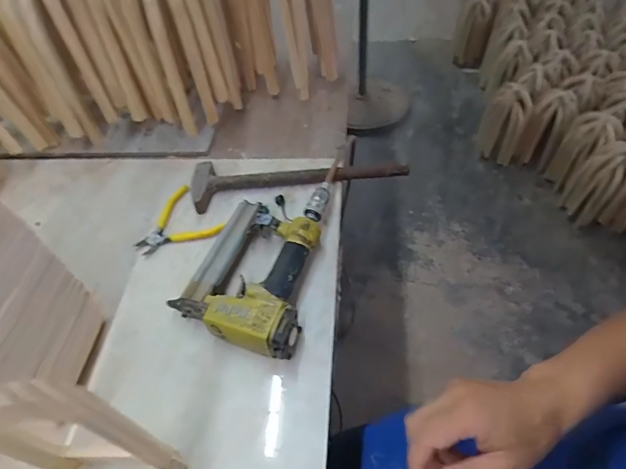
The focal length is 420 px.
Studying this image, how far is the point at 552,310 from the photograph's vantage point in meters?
1.226

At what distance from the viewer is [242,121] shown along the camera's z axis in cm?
76.5

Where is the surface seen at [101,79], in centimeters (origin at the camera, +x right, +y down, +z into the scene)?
(-32.0, -23.4, 64.1)

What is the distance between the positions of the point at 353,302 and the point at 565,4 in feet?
5.236

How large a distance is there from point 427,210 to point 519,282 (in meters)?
0.370

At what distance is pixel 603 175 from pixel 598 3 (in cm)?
96.7

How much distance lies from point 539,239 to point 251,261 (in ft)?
3.846

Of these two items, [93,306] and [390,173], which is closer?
[93,306]

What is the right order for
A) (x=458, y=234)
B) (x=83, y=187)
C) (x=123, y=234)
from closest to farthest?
(x=123, y=234) → (x=83, y=187) → (x=458, y=234)

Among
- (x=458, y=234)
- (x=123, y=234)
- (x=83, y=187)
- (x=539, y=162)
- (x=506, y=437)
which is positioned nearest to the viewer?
(x=506, y=437)

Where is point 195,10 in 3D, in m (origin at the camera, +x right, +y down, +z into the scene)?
(-0.163, -0.312, 0.588)

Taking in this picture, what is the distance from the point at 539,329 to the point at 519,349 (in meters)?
0.082

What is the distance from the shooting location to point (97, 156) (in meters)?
0.708

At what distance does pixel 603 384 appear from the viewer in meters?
0.369

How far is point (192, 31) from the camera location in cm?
60.2

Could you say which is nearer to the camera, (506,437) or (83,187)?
(506,437)

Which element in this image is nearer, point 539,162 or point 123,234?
point 123,234

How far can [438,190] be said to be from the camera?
1.561 meters

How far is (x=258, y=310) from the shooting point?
44.2cm

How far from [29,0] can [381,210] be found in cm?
109.7

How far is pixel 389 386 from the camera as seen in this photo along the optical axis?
109.2cm

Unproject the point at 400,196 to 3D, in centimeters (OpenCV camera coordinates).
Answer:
(29.4, -12.6, 141.9)

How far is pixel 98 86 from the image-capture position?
644mm
